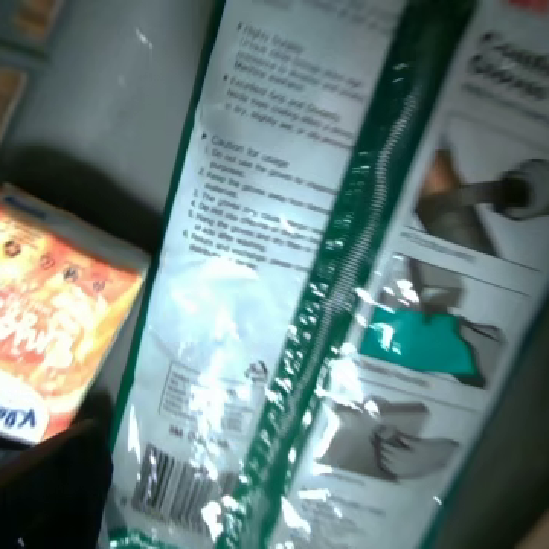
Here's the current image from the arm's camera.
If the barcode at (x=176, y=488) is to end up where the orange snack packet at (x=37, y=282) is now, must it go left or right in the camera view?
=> left
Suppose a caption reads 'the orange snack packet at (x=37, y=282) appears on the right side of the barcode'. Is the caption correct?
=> no
